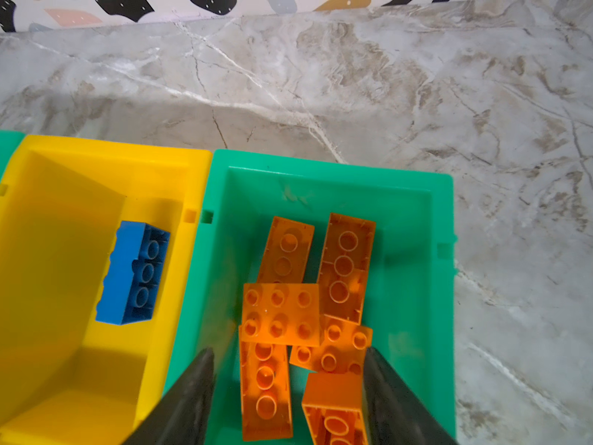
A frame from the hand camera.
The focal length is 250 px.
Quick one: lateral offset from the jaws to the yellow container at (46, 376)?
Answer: Left 16.3 cm
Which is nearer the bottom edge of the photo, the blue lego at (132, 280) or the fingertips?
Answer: The fingertips
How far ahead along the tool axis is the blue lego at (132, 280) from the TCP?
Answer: 7.5 cm
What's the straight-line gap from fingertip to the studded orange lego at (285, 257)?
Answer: 8.7 cm
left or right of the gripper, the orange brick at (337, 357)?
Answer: Right
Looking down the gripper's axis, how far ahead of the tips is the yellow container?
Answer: 4.1 cm
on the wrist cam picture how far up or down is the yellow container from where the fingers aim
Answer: Down 7.3 cm
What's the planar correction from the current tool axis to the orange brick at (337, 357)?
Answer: Right 2.9 cm, down 5.2 cm
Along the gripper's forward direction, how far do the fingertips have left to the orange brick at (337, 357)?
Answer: 4.1 cm
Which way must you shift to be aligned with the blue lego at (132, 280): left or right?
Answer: Left
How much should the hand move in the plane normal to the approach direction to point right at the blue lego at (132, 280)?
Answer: Left 11.1 cm, down 2.5 cm
